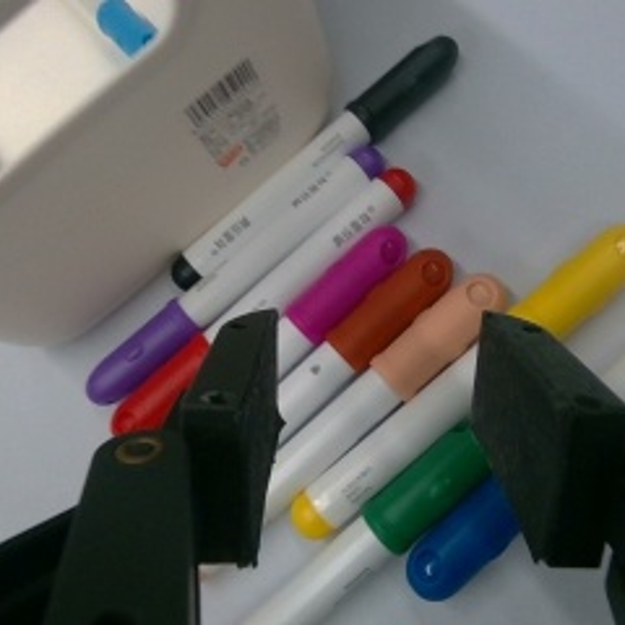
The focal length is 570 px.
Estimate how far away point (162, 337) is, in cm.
19.5
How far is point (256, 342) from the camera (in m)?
0.094
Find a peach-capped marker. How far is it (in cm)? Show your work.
Location: (444, 332)
Edge pixels: (360, 375), (392, 410)
Span in the image = √((392 − 360)² + (410 − 375)²) = 47 px
Physical span ≈ 1.4 cm
Depth = focal length × physical span ÷ span in the image = 570 × 1.4 ÷ 47 = 17.0 cm
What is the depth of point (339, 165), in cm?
19.8
